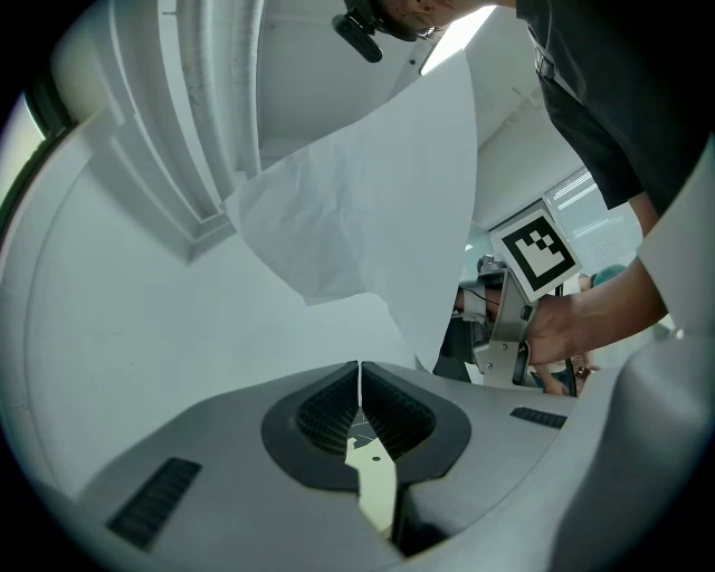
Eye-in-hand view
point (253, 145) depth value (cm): 65
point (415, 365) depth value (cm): 123
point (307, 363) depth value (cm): 100
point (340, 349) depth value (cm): 110
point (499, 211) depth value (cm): 198
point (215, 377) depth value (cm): 78
